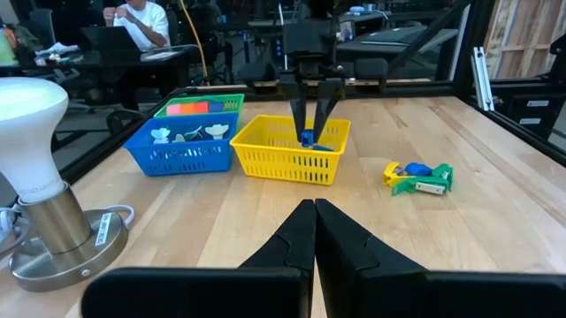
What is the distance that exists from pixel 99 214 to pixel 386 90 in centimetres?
64.2

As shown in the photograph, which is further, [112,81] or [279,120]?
[112,81]

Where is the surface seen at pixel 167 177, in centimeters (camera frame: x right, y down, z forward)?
(-17.4, 2.3, 42.1)

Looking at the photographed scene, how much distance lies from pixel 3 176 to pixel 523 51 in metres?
3.783

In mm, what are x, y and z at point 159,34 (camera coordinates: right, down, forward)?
(-954, -972, 2154)

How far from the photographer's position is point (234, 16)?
2.741 meters

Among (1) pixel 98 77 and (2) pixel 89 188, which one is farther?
(1) pixel 98 77

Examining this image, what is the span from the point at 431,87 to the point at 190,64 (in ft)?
6.612

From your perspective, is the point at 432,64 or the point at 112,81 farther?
the point at 112,81

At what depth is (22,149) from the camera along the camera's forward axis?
0.716 ft

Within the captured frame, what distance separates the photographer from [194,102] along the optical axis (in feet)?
1.854

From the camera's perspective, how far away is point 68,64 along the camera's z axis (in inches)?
81.36

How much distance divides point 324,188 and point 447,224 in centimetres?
14.6

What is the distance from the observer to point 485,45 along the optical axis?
2.043 feet

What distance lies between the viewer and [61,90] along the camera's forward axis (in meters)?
0.242

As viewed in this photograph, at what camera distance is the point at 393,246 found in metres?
0.281

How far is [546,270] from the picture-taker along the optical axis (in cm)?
24.7

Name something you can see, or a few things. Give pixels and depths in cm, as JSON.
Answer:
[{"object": "seated person", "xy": [141, 21], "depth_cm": 209.9}, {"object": "green basket", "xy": [232, 100], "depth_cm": 58.5}]
